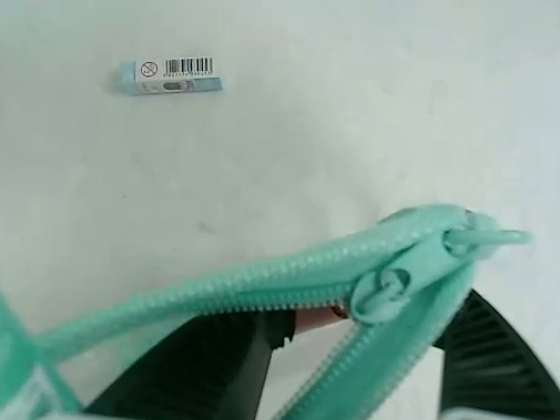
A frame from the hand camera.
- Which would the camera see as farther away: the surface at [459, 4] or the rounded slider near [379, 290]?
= surface at [459, 4]
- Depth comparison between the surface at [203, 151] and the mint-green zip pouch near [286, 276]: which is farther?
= surface at [203, 151]
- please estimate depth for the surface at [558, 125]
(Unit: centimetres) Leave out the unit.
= 28.3
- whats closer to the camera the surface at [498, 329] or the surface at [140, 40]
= surface at [498, 329]
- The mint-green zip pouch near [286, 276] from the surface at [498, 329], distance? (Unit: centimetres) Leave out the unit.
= 4.8
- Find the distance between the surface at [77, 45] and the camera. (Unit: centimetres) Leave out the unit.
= 29.5
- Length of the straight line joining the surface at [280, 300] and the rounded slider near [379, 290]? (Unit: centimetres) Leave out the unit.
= 2.2
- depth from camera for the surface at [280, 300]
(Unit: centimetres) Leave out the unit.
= 11.1
